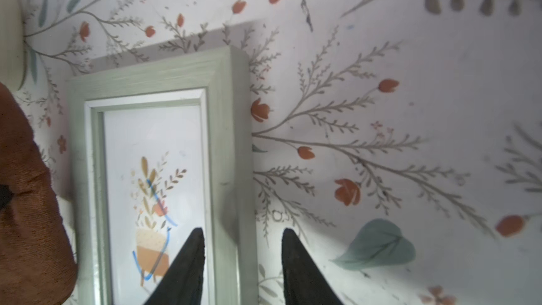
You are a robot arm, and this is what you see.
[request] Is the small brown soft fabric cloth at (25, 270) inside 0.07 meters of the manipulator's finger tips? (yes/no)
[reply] No.
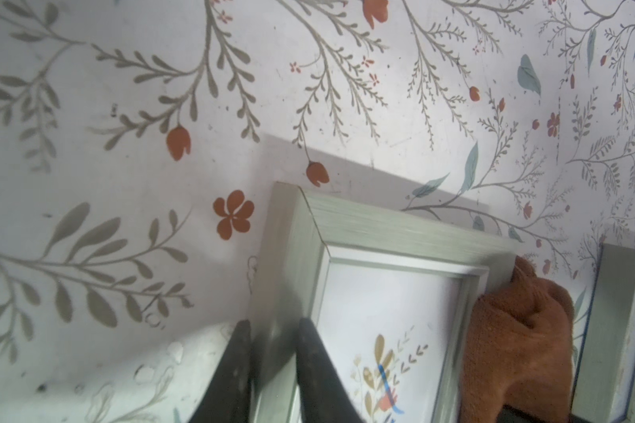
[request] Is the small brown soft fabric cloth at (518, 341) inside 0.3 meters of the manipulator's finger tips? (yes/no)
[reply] Yes.
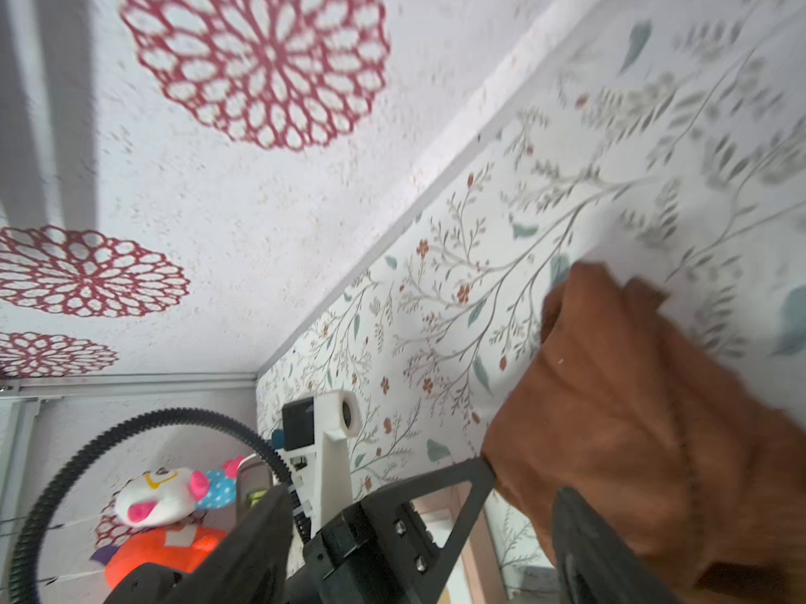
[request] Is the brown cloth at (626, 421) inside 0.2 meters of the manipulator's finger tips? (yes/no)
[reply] Yes.
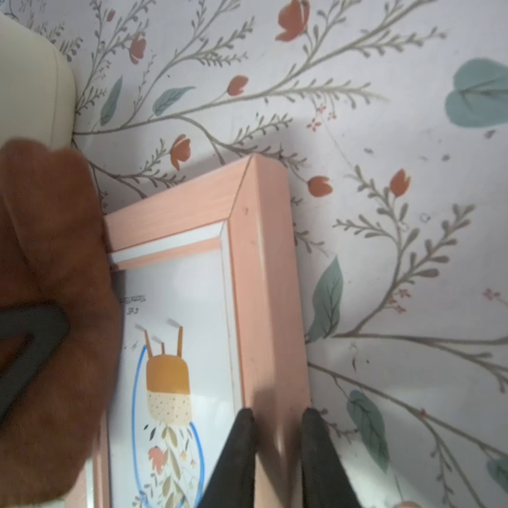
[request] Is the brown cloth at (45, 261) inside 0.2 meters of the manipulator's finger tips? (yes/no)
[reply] Yes.
